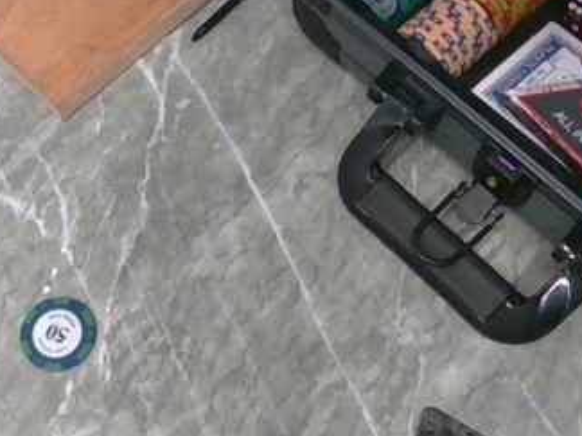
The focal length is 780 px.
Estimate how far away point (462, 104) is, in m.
0.372
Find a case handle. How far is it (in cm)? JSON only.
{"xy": [464, 279], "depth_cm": 38.0}
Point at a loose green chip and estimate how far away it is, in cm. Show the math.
Pixel: (58, 332)
Endpoints: (21, 328), (95, 340)
Size in pixels = √((95 − 21)² + (340 − 328)²) = 75 px
Actual size ≈ 4.0 cm
Depth = focal length × actual size / size in pixels = 780 × 4.0 / 75 = 41.6 cm
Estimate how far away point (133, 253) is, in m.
0.419
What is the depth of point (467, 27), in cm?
39.3
